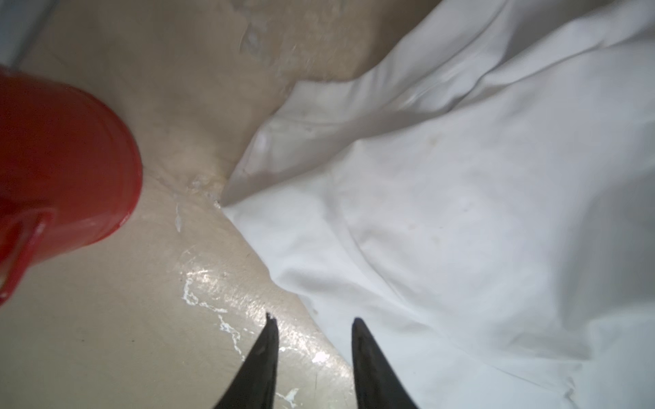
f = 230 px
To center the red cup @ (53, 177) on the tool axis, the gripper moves 0.098 m left and 0.055 m up.
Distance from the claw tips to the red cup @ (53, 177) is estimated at 0.115 m.
